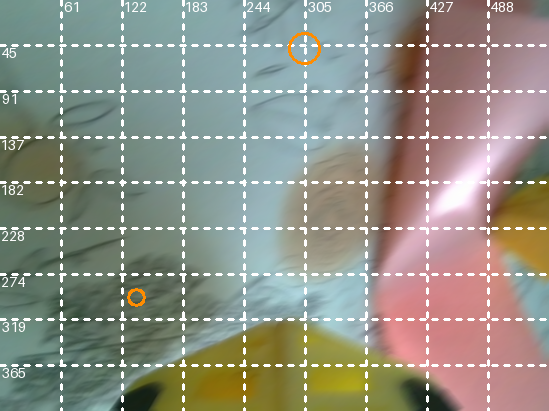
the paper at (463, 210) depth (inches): 6
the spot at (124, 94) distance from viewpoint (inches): 3
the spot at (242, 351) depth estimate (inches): 3
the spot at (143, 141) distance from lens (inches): 3
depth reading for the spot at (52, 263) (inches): 3
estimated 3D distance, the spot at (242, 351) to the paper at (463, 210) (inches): 5
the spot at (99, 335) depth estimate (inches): 3
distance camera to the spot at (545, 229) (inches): 6
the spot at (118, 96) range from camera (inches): 3
